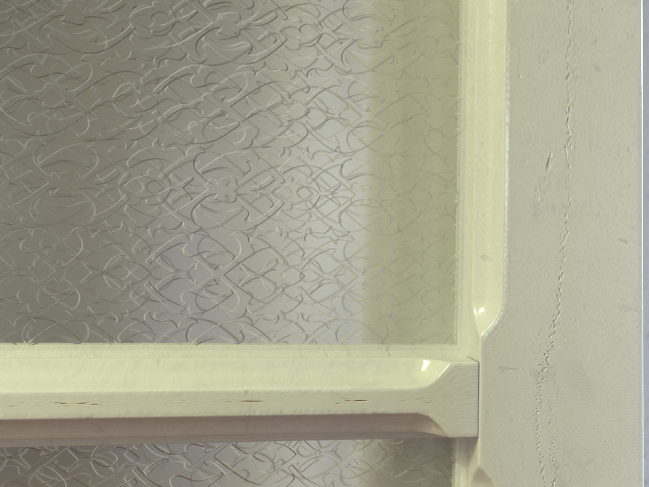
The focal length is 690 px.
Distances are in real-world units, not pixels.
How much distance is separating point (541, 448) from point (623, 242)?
10 centimetres

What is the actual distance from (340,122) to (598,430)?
0.18 m

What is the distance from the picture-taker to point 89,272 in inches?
11.3

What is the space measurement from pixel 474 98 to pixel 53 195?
19 centimetres

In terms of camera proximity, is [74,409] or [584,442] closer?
[74,409]

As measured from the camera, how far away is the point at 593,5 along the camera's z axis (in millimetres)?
304

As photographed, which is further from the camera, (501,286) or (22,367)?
(501,286)

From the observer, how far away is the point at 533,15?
11.8 inches

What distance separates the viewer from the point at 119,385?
28cm

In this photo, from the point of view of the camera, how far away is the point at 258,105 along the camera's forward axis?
30cm

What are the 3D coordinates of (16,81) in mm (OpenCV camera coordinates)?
(-127, -67, 282)

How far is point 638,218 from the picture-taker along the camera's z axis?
309 mm

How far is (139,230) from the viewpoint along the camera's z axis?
0.29m

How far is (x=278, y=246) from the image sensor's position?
0.30m

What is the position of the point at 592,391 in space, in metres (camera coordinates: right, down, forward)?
(0.12, 0.06, 0.31)

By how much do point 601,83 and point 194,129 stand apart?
0.18m

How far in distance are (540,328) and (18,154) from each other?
9.2 inches

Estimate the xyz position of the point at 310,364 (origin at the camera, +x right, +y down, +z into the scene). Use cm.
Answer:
(-1, 5, 30)

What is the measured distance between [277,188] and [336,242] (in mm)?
35

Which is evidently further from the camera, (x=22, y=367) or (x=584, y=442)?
(x=584, y=442)

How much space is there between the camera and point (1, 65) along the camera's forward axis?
0.92ft
